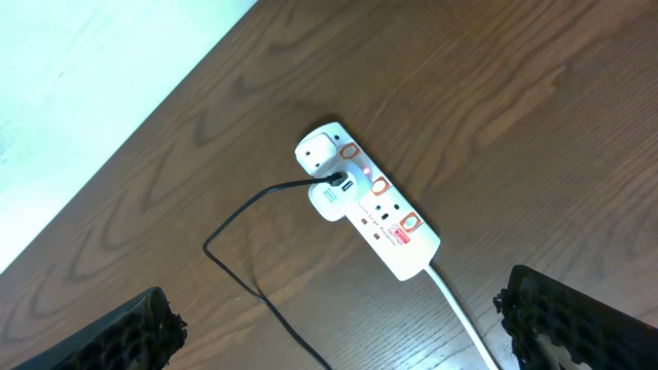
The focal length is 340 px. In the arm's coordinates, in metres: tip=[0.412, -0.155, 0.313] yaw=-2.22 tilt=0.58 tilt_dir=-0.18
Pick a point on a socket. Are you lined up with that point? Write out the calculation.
Socket: at (396, 231)
Where the gripper would land: (401, 234)
Gap right in the image ≈ -0.005 m
Gap up in the image ≈ 0.004 m
Image right, in the arm's axes = (cos(yaw), sin(yaw)) = (cos(-2.22), sin(-2.22)) = (-0.605, -0.797)
Image up, in the arm's axes = (-sin(yaw), cos(yaw)) = (0.797, -0.605)
Move = gap right × image right + gap up × image up = -0.005 × (-0.605, -0.797) + 0.004 × (0.797, -0.605) = (0.006, 0.002) m
Goal = tip + move = (0.412, -0.155) + (0.006, 0.002) = (0.418, -0.153) m
Length of the move = √(0.006² + 0.002²) = 0.006 m
Lined up (within 0.02 m)? 0.006 < 0.02, so yes
